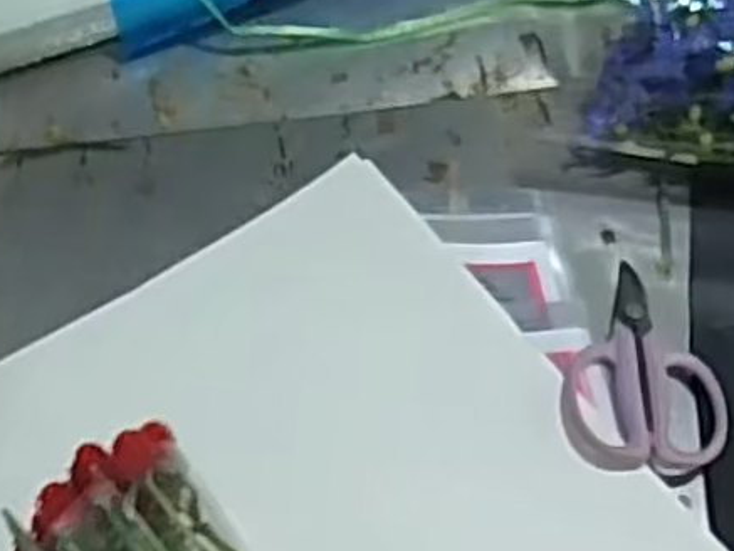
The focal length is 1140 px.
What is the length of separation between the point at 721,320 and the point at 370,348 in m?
0.230

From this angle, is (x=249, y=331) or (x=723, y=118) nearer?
(x=249, y=331)

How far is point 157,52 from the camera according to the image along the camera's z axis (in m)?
0.907

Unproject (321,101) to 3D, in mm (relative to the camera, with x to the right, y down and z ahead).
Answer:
(-36, -134, 886)

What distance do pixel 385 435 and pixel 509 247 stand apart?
17.2 centimetres

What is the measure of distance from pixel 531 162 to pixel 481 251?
9.1 centimetres

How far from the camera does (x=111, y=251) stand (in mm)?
802

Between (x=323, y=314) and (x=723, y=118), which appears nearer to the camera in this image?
(x=323, y=314)

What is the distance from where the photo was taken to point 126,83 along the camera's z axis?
0.895 meters

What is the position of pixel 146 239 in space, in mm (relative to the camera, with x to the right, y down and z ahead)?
(-158, -26, 806)

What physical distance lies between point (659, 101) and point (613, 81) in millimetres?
37

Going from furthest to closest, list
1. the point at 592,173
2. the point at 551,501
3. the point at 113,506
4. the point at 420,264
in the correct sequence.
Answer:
the point at 592,173
the point at 420,264
the point at 551,501
the point at 113,506

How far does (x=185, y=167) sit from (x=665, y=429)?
38.9 centimetres

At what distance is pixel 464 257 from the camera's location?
0.776 m

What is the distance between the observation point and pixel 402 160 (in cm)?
84.4

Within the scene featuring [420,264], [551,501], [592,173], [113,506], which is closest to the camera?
[113,506]

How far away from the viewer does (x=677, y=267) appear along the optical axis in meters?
0.780

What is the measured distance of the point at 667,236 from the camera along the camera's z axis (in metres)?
0.800

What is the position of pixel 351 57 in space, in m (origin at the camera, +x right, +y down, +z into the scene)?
(-0.013, -0.172, 0.912)

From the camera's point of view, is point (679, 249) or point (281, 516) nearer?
point (281, 516)

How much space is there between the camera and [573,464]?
2.231ft

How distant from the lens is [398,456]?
0.694 meters

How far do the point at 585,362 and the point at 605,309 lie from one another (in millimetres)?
49
